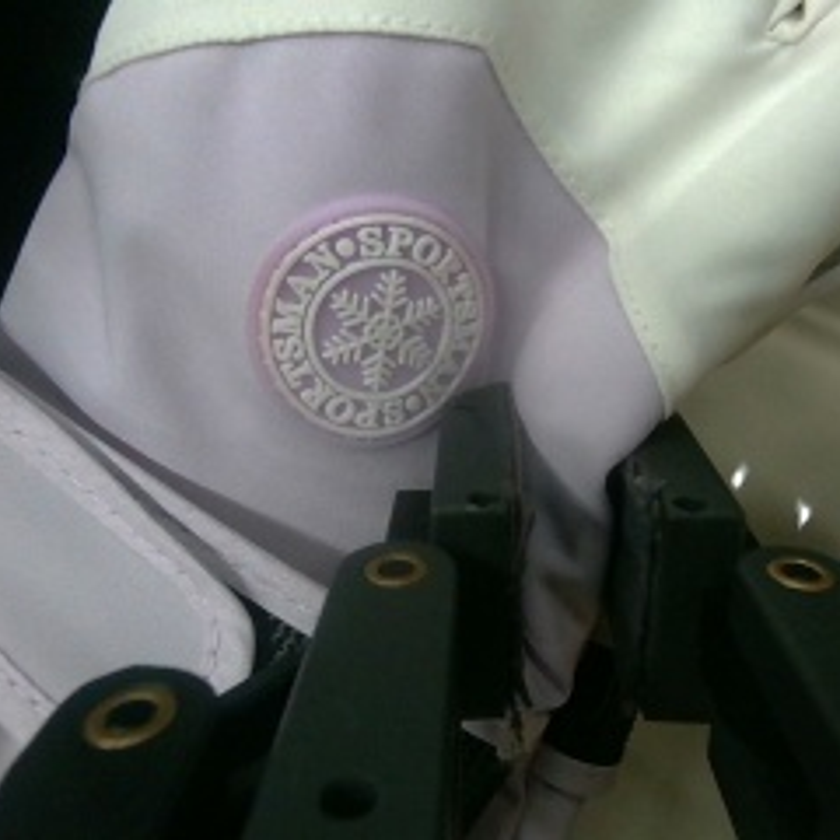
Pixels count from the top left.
- Is the width of the snowflake badge above 2 inches? Write 1 for yes and 0 for no.
= 0
- Estimate how far from the lens the snowflake badge is. [inches] No need to be exact. Digits only.
= 4
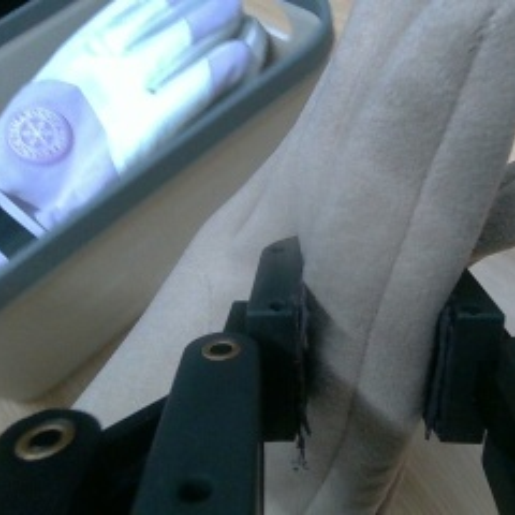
- Estimate how far from the lens the white glove @ x=159, y=54 is. [inches] No need to be exact. Digits only.
= 10
